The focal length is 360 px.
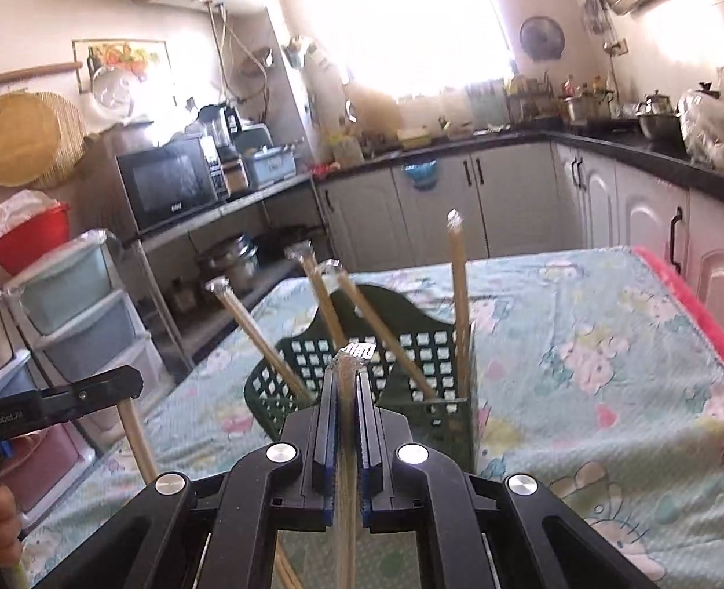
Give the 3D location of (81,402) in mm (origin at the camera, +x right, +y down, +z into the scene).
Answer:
(-147, 57, 138)

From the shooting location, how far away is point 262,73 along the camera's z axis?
1.795 metres

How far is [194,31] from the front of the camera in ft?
4.800

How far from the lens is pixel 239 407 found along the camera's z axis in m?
0.436

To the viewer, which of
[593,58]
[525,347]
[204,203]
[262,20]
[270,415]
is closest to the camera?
[270,415]

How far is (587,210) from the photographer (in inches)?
43.07

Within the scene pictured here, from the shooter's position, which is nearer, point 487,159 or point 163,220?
point 163,220

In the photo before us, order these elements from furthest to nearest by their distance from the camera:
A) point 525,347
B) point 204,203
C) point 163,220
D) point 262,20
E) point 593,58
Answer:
point 262,20 > point 593,58 > point 204,203 > point 163,220 > point 525,347

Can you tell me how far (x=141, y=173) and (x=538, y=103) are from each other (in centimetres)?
203.8

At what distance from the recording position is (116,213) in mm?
881

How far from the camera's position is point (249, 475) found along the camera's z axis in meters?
0.068

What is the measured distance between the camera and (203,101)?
158.9cm

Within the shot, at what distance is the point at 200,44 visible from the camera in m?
1.517

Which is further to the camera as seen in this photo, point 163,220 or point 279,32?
point 279,32

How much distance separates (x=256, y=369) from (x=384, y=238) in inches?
66.04

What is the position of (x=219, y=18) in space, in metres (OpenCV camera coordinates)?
(-0.782, -1.574, 1.443)

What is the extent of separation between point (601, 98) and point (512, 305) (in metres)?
1.368

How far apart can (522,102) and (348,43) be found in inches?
48.49

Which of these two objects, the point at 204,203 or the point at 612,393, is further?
the point at 204,203

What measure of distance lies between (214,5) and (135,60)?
23.27 inches

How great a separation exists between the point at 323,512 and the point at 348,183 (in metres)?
1.875

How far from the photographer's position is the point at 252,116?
6.347 feet

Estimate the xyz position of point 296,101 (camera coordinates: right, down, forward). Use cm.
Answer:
(-39.3, -119.2, 193.7)
